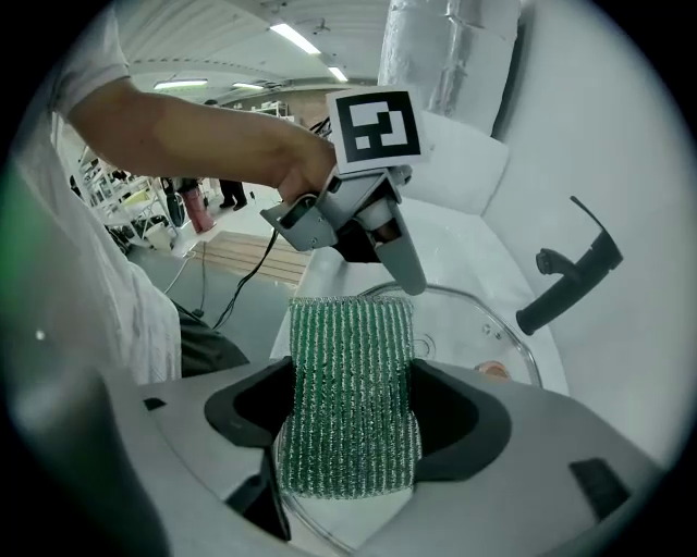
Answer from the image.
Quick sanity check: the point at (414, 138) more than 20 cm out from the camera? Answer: Nope
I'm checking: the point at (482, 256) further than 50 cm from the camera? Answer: Nope
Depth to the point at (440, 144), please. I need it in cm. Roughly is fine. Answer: 33 cm
